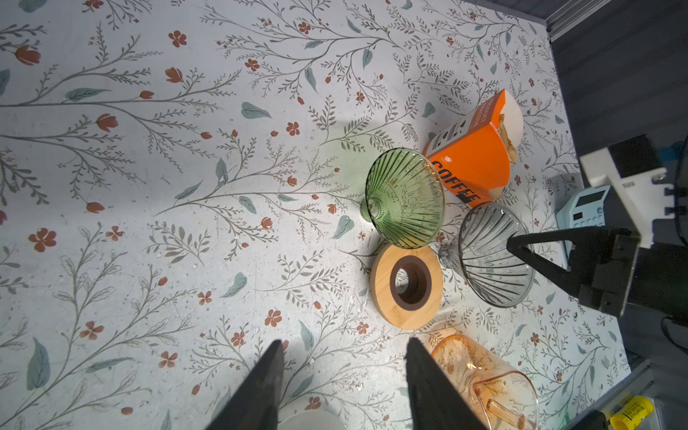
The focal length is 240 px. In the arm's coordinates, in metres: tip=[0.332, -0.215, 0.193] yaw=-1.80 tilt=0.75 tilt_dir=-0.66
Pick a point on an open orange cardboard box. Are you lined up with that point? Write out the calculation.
Open orange cardboard box: pixel (468, 156)
Going straight down, the gripper lands at: (280, 300)
Offset right in the picture ≈ 0.207 m
Offset up in the picture ≈ 0.154 m
Picture right, in the arm's axes = (cos(yaw), sin(yaw)) = (cos(-1.80), sin(-1.80)) = (-0.227, -0.974)
Picture up, in the arm's axes = (-sin(yaw), cos(yaw)) = (0.974, -0.227)
Move = offset right × picture right + offset up × picture up = 0.207 × (-0.227, -0.974) + 0.154 × (0.974, -0.227) = (0.103, -0.237) m
Target = tip + move = (0.332, -0.215) + (0.103, -0.237) = (0.435, -0.452) m
Distance to move = √(0.103² + (-0.237)²) = 0.258 m
Lined up (within 0.02 m)? 0.258 ≥ 0.02, so no
